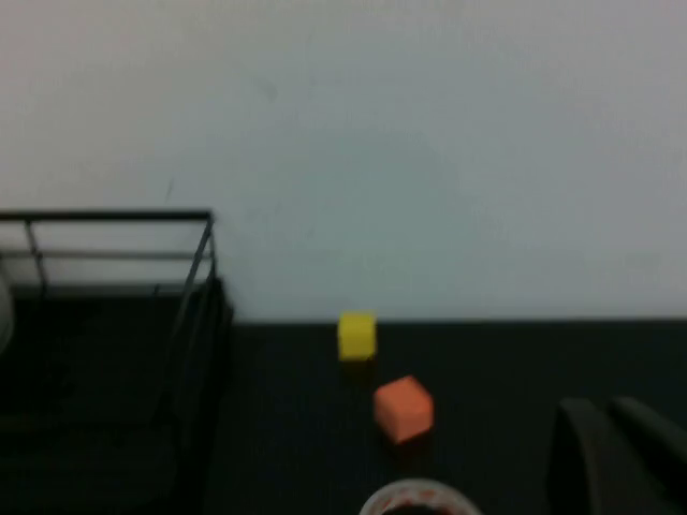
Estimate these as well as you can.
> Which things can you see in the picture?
Yellow block, orange block, white ring, black rack, dark surface, pale wall
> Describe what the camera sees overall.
A dim view shows a dark surface in front of a plain pale wall. A few small coloured objects sit on the surface, with a black rack on the left and a white ring partly visible at the bottom. A blurry dark shape, probably part of the gripper, shows at the lower right.
> Give the depth of the rack at 108,218 relative to the camera.
65.4 centimetres
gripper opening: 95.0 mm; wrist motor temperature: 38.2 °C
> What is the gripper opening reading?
95.0 mm
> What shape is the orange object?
Roughly a cube
